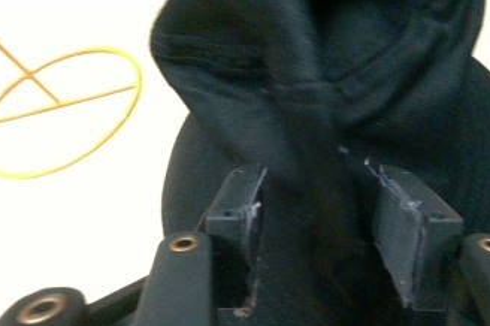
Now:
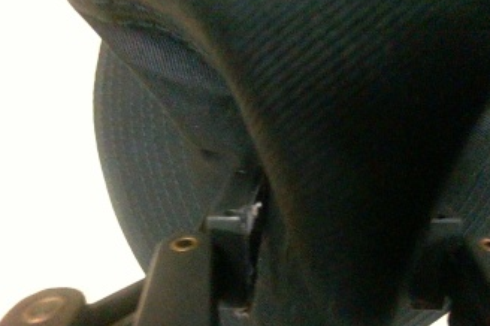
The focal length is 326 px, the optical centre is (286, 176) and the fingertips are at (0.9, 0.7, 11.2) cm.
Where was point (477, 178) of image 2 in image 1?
[476, 179]
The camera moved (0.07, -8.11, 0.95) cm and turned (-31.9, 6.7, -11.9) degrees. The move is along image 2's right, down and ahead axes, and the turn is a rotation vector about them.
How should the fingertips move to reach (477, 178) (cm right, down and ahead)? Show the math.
Match in image 1: (476, 179)
Lens distortion: small
Corrected for the turn = (476, 179) rotated by (31.9, -6.7, 11.9) degrees = (462, 27)
Parallax in y = 27 − 178 = -151 px
Pixels from centre = 27 − 176 = -149 px
Depth = (focal length × move down − pixels from centre × move ahead) ÷ parallax = (326 × (-8.11) − (-149) × 0.95) ÷ (-151) = (-2643.86 − (-141.55)) ÷ (-151) = -2502.31 ÷ (-151) = 16.6 cm
Right of the camera = (x − centre x) × depth ÷ focal length = (477 − 286) × 16.6 ÷ 326 = 9.7 cm
Down from the camera = (y − centre y) × depth ÷ focal length = (178 − 176) × 16.6 ÷ 326 = 0.1 cm
From the fingertips = (right, down, depth) − fingertips = (9.7, 0.1, 16.6) − (0.9, 0.7, 11.2) = (8.8, -0.6, 5.4) cm
If I closed now, would that point be between the fingertips? no
